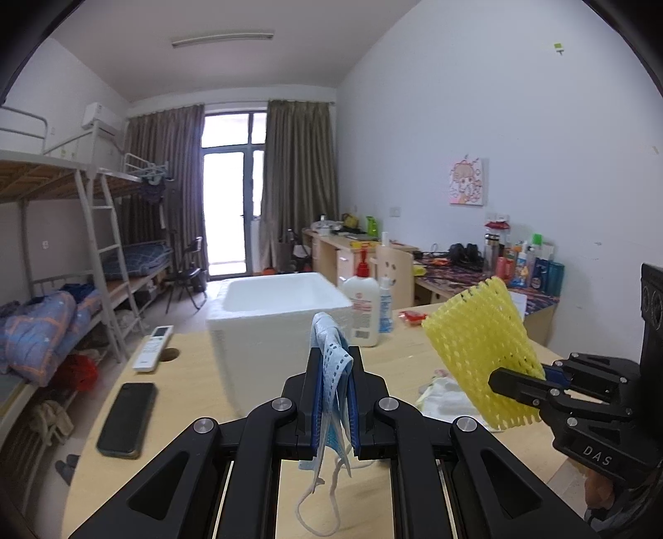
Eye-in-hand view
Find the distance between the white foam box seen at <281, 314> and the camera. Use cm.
~27.4cm
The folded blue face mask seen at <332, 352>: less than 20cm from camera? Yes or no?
yes
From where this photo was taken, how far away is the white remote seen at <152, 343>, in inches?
~17.3in
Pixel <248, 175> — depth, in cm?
~333.3cm
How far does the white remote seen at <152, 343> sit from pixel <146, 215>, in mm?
~3503mm
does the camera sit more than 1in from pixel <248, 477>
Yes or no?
yes
